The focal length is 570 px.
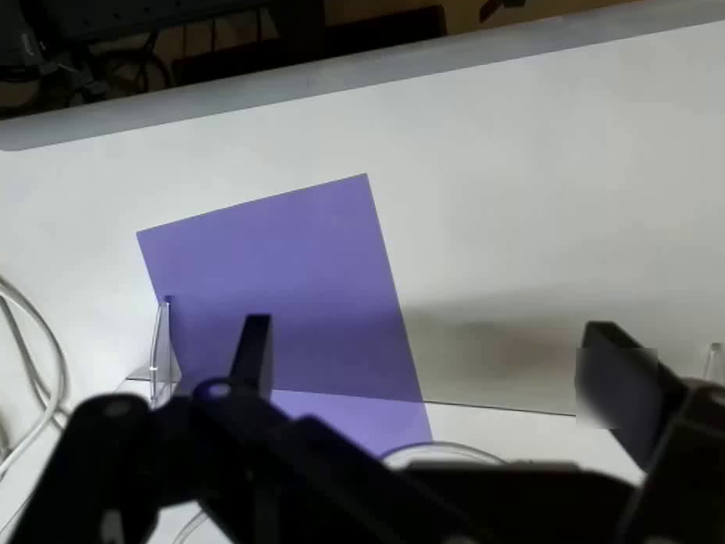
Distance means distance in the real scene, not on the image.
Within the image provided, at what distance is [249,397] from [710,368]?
684mm

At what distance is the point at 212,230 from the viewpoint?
23.93 inches

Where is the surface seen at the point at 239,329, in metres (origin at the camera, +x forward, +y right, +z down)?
(0.631, -0.138, 0.064)

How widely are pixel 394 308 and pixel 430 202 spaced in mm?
121

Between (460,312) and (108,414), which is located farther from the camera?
(460,312)

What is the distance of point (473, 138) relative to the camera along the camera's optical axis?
60.6 centimetres

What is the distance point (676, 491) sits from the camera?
85 millimetres

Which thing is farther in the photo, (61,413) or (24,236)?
(61,413)

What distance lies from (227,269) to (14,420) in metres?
0.310

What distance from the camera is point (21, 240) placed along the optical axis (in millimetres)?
598

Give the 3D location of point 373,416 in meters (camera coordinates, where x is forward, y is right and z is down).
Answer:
(0.657, 0.011, 0.166)

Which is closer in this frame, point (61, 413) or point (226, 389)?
point (226, 389)

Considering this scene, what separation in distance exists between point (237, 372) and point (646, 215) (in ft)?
1.987

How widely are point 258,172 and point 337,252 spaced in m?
0.119

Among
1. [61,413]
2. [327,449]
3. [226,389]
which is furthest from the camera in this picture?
[61,413]

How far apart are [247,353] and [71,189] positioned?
549mm

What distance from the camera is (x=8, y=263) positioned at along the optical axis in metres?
0.601

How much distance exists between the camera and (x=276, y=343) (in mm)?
636

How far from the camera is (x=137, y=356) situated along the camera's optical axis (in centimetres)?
63.1

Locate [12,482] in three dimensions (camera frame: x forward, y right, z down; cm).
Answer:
(65.2, -41.6, 25.0)

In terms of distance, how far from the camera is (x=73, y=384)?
2.077 ft

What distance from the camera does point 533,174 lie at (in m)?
0.616

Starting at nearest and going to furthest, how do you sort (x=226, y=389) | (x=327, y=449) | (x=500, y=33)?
(x=327, y=449), (x=226, y=389), (x=500, y=33)
